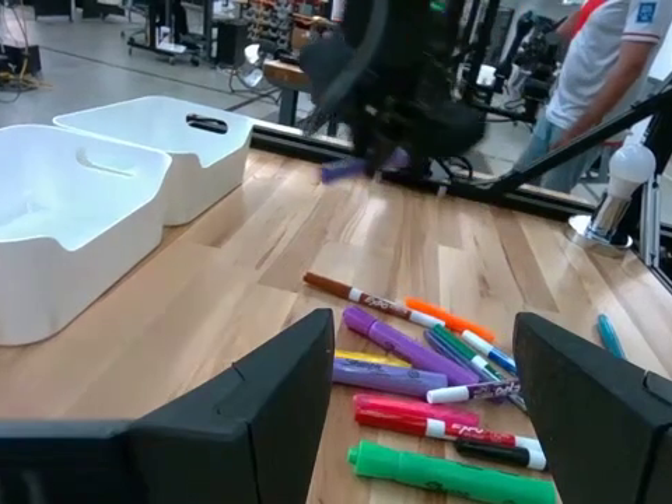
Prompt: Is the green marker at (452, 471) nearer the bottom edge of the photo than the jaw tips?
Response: Yes

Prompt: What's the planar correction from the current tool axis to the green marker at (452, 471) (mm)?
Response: 24 millimetres right; 147 millimetres down

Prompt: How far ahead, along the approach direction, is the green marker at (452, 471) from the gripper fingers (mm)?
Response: Around 103 millimetres

